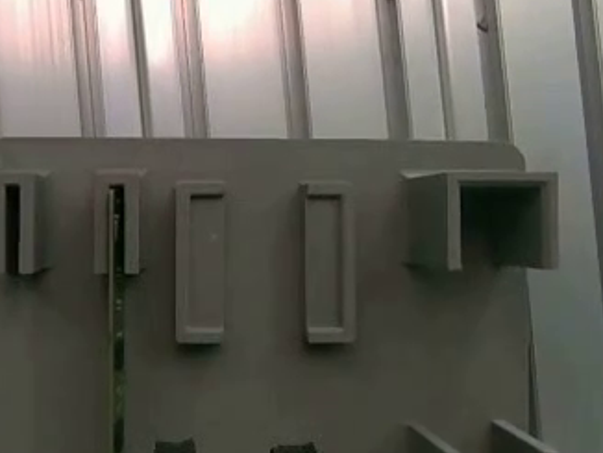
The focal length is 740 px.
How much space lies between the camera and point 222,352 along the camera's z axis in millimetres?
275

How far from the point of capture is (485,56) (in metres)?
0.306

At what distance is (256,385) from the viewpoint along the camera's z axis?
0.910 feet

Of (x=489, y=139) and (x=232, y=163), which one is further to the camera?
(x=489, y=139)

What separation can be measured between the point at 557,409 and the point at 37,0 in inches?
10.16

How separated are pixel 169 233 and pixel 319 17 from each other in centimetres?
10.3

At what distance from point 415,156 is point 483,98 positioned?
0.129 feet

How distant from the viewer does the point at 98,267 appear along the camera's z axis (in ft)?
0.828

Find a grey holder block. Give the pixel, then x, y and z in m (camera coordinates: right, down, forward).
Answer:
(202, 261), at (-0.036, 0.013, 0.265)

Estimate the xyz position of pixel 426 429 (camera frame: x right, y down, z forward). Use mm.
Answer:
(44, 73, 278)

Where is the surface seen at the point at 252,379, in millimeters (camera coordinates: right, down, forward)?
(-19, 57, 277)

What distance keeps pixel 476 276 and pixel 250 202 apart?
9.1 centimetres

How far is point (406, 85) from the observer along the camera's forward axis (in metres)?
0.296

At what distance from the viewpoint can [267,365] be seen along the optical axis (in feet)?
0.912

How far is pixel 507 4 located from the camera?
30.4 cm

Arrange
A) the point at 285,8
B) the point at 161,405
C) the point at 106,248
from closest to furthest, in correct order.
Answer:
the point at 106,248 < the point at 161,405 < the point at 285,8

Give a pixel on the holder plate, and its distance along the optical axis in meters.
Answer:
(376, 368), 0.286 meters

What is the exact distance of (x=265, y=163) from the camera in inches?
10.87

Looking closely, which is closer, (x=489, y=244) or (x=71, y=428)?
(x=71, y=428)
